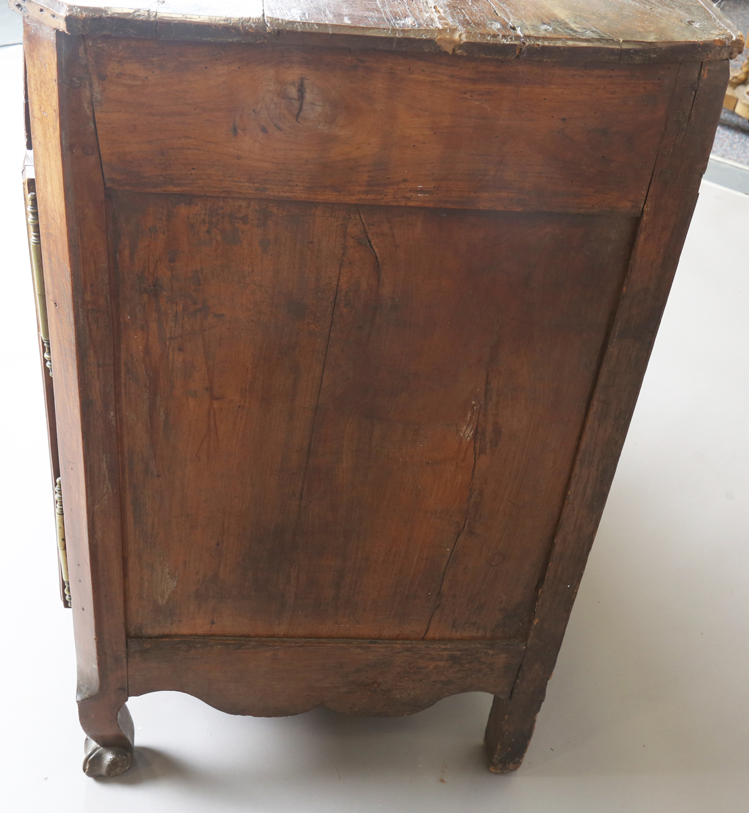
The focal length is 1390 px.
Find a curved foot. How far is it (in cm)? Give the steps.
Pixel: (112, 751)
Edges: (95, 776), (129, 712)
Apparent size = √((129 - 95)² + (776 - 712)²) = 72 px
Physical size ≈ 9.0 cm
Depth = focal length · physical size / apparent size = 1390 · 9.0 / 72 = 173.8 cm
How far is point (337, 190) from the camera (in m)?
1.35
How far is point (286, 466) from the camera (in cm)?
152.5
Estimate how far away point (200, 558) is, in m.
1.59
